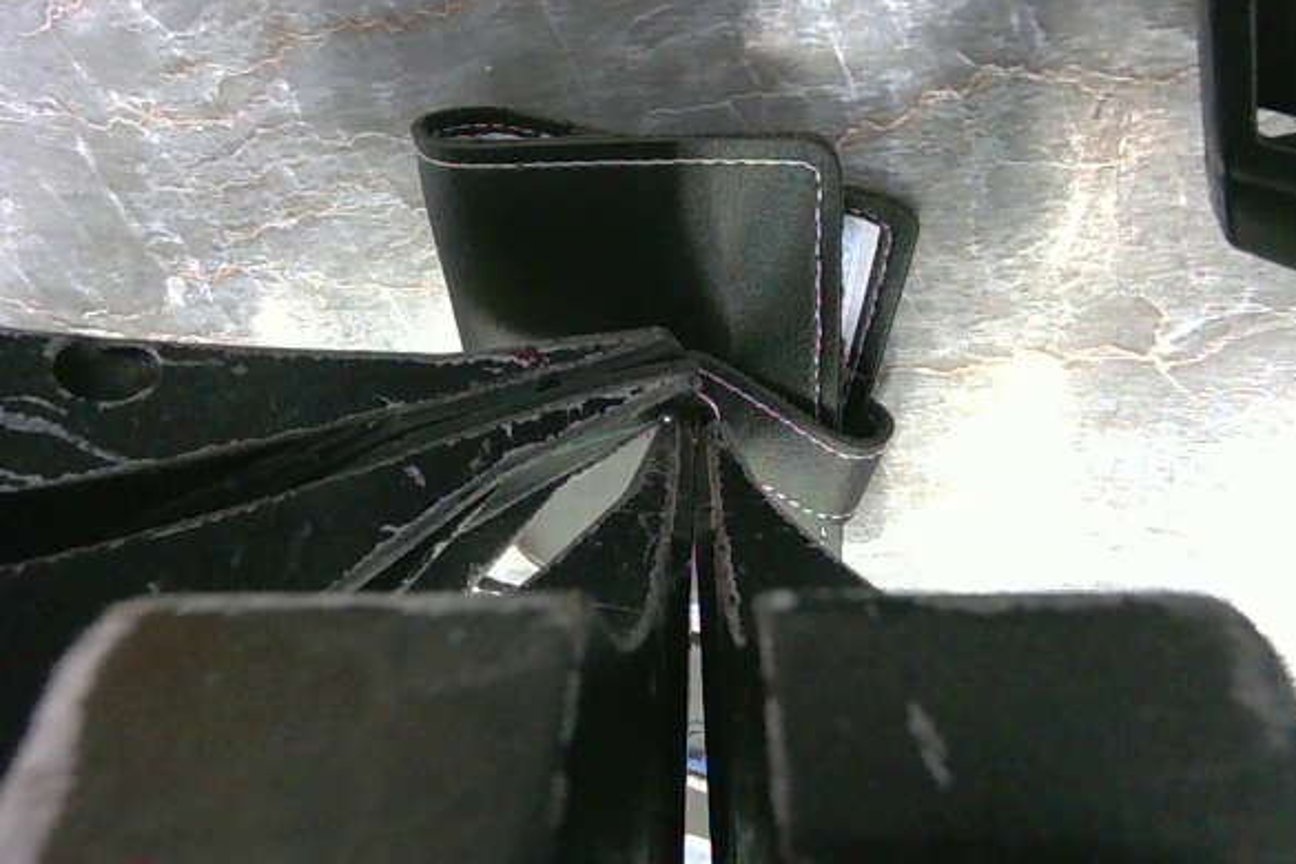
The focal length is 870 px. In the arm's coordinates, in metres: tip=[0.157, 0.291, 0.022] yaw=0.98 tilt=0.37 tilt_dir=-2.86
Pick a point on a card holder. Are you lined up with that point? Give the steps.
Card holder: at (645, 255)
Spot straight below the gripper: (726, 356)
Gap right in the picture ≈ -0.009 m
Gap up in the picture ≈ 0.031 m
Picture right, in the arm's axes = (cos(yaw), sin(yaw)) = (cos(0.98), sin(0.98)) = (0.557, 0.830)
Picture up, in the arm's axes = (-sin(yaw), cos(yaw)) = (-0.830, 0.557)
Move = gap right × picture right + gap up × picture up = -0.009 × (0.557, 0.830) + 0.031 × (-0.830, 0.557) = (-0.031, 0.010) m
Target = tip + move = (0.157, 0.291) + (-0.031, 0.010) = (0.126, 0.301) m
Length of the move = √((-0.031)² + 0.010²) = 0.033 m
Lined up (within 0.02 m)? 0.033 ≥ 0.02, so no
